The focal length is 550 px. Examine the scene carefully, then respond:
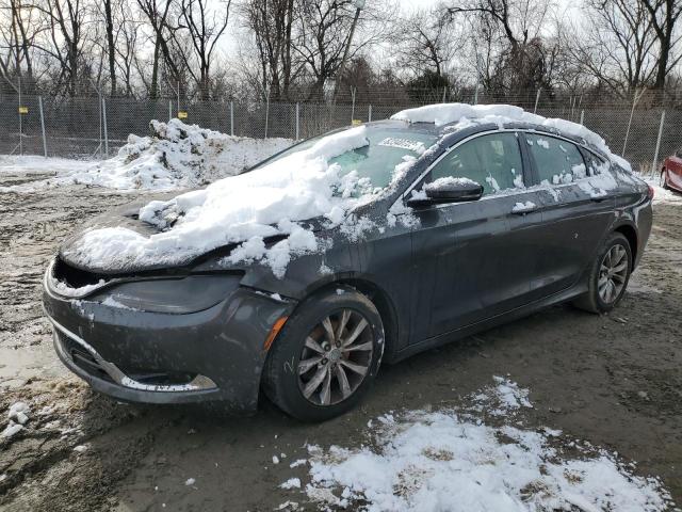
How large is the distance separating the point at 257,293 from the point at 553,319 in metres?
3.06

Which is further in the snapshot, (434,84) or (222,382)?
(434,84)

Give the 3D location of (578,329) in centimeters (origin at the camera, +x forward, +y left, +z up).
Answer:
(445, -193, -59)

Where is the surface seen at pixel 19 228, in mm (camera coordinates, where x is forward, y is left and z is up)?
(7340, 4323, 366)

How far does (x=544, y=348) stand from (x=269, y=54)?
27.0 meters

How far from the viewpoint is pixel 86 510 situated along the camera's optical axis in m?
2.32

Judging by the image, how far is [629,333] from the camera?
173 inches

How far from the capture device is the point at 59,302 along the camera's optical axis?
2.71 metres

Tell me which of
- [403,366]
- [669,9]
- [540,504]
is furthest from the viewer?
[669,9]

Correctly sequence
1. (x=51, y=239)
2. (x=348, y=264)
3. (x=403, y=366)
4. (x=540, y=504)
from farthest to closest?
(x=51, y=239)
(x=403, y=366)
(x=348, y=264)
(x=540, y=504)

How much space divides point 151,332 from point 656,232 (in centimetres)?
844

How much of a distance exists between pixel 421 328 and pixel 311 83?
2744 cm

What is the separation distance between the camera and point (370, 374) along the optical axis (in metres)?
3.07

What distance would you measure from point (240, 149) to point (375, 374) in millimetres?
13058

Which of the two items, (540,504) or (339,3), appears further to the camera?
(339,3)

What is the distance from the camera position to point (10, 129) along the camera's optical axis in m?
19.0

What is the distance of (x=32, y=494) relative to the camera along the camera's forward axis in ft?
7.89

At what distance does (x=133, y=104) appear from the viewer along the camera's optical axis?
1906 cm

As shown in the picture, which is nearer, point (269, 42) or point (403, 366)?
point (403, 366)

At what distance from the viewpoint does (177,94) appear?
21422 mm

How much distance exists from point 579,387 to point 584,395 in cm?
10

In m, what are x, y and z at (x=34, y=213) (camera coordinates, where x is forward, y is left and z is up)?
(8.45, 4.74, 0.65)

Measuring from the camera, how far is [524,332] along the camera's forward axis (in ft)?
14.3
